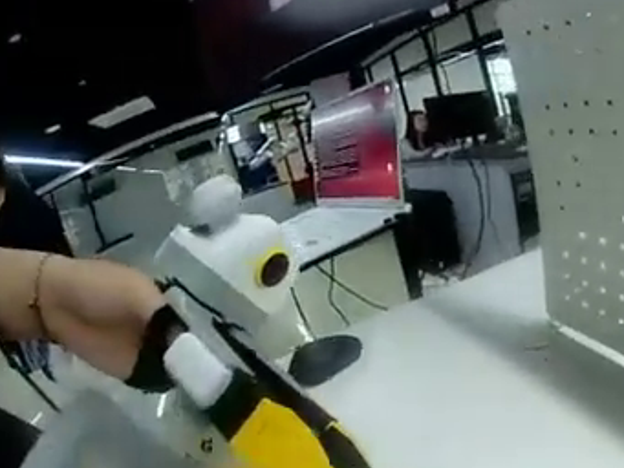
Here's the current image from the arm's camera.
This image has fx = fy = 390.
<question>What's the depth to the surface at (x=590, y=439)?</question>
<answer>0.221 m</answer>
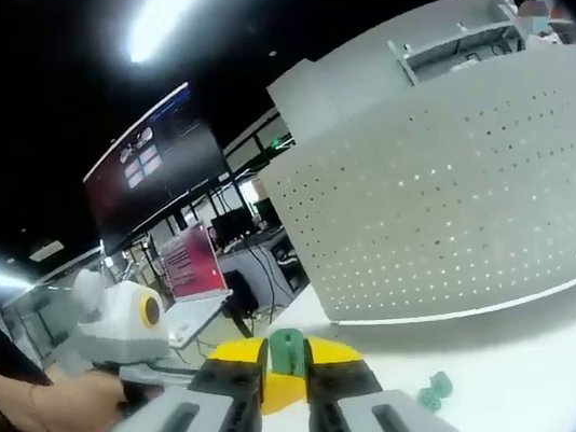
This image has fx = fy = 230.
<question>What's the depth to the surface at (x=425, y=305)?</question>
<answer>0.327 m</answer>
